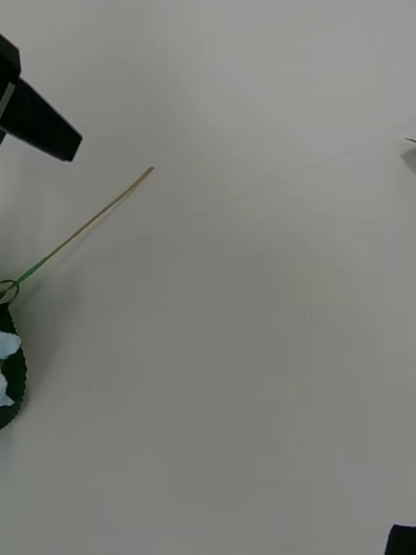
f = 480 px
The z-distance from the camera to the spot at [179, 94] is 488 millimeters.
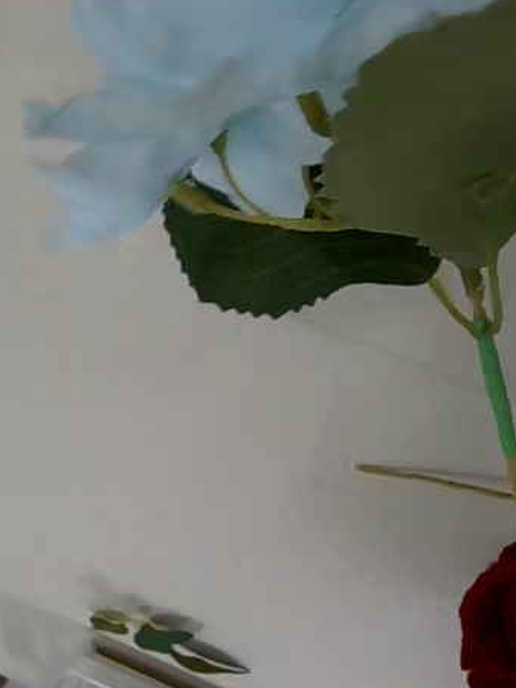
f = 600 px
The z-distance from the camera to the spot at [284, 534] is 340 millimeters.
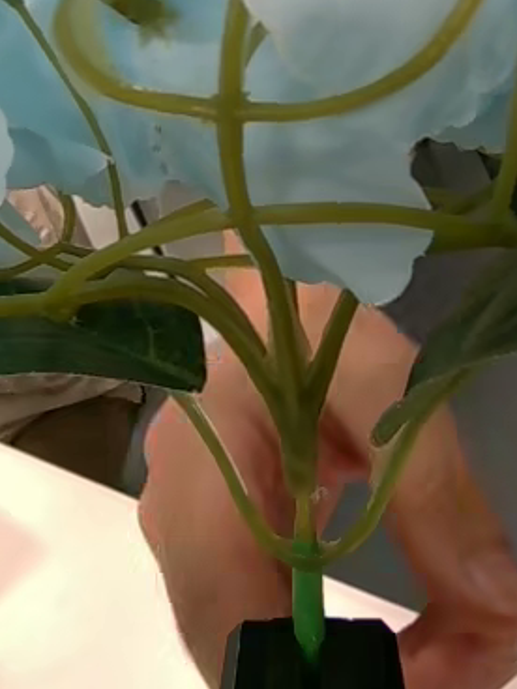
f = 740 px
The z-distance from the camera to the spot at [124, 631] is 590 millimeters.
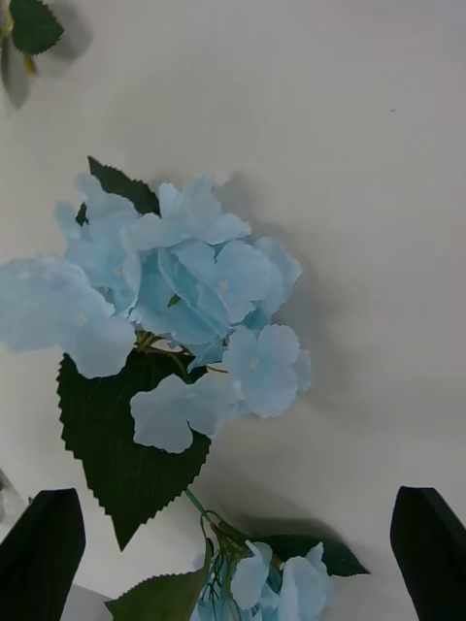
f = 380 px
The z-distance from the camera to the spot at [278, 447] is 274 millimeters.
